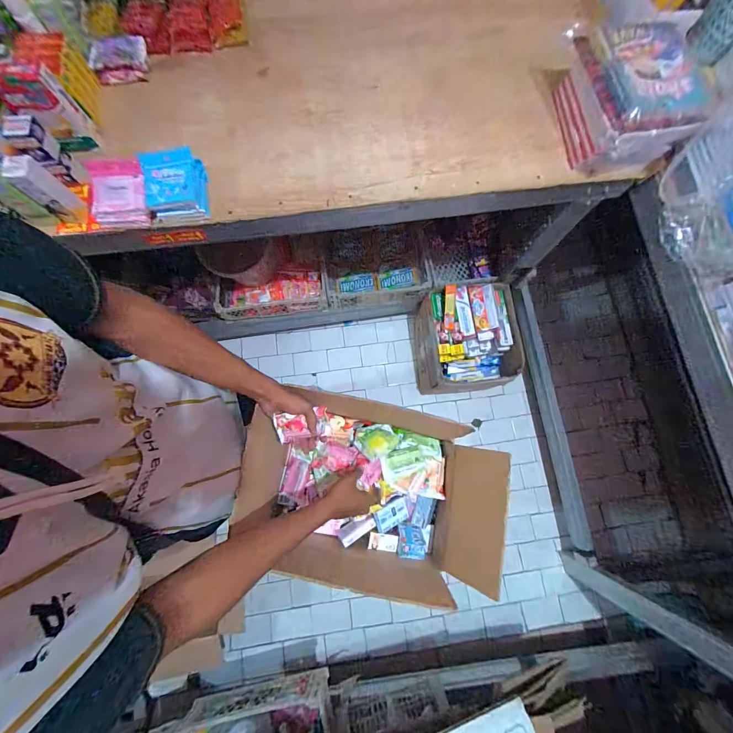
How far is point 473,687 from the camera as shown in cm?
93.6

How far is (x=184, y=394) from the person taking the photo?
453mm

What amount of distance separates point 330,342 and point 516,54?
1.05 m

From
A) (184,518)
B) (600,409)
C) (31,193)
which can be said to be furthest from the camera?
(600,409)

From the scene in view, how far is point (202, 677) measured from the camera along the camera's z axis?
1121 mm

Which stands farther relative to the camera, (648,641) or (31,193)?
(648,641)

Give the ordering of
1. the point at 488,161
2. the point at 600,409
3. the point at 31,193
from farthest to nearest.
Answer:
1. the point at 600,409
2. the point at 488,161
3. the point at 31,193

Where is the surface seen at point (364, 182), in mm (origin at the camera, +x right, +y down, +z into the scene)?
(-5, -385, 682)

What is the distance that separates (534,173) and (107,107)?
957 millimetres

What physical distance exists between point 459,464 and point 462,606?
888mm

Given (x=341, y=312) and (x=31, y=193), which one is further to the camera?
(x=341, y=312)

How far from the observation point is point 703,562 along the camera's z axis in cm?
105.2

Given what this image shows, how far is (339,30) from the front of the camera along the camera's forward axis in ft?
2.46

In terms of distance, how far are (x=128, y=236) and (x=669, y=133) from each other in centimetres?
107.6

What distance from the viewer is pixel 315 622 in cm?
119.7

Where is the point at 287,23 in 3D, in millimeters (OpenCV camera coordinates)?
(-192, -829, 787)

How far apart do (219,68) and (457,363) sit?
110.3 cm

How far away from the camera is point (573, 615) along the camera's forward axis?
1.19 meters

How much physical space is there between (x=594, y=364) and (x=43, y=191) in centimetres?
177.8

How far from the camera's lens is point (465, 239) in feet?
4.25

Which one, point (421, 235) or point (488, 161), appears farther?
point (421, 235)

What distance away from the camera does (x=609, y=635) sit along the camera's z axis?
3.768 feet

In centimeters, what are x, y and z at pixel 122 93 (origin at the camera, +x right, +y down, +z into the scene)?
(-54.1, -60.4, 72.1)
